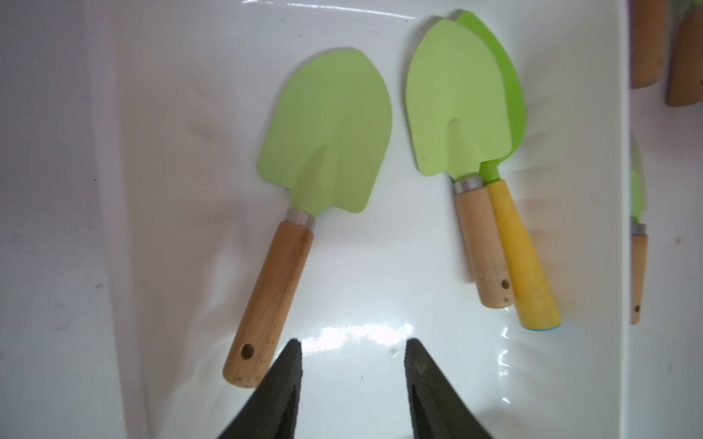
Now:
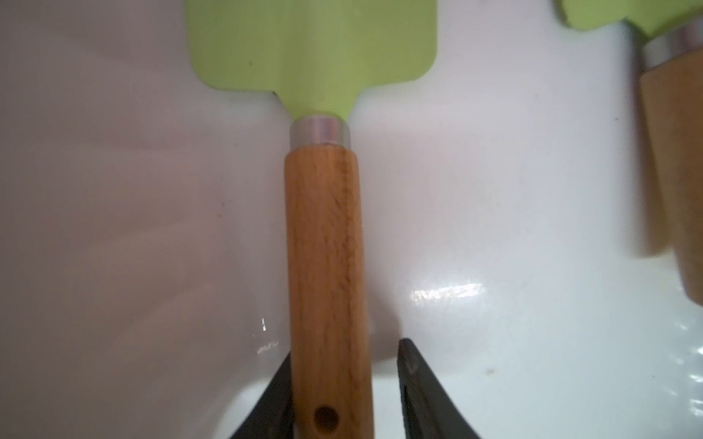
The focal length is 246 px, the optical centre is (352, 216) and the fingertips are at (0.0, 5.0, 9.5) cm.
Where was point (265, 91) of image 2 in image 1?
[284, 186]
